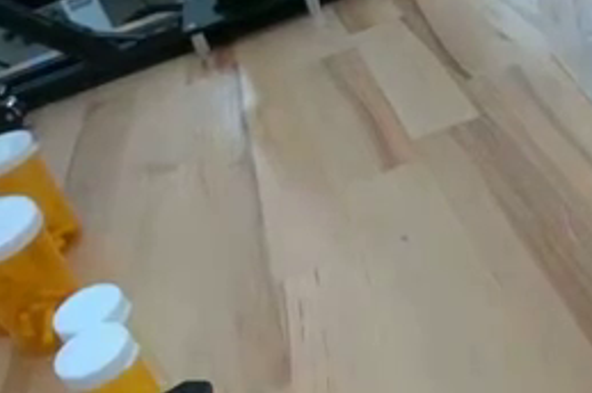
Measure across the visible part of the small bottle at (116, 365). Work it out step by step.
True size: about 2.4 cm
Edge pixels: (74, 390), (141, 351)
Apparent size = sqrt((141 - 74)^2 + (390 - 351)^2) = 78 px
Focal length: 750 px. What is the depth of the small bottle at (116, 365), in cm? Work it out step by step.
Depth = focal length * true size / apparent size = 750 * 2.4 / 78 = 23.1 cm
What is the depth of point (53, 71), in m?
0.679
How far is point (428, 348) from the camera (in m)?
0.289
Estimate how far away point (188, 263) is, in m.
0.389
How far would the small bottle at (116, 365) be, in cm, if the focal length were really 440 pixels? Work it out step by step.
Depth = focal length * true size / apparent size = 440 * 2.4 / 78 = 13.5 cm
